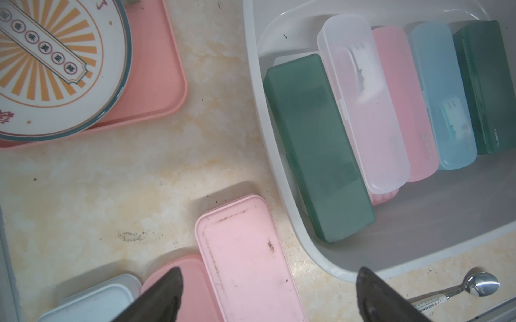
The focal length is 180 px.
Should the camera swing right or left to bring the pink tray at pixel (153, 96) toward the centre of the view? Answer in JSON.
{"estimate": "left"}

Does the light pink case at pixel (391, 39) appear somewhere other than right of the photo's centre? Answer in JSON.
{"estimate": "no"}

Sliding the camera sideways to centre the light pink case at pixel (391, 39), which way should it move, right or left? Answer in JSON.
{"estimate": "right"}

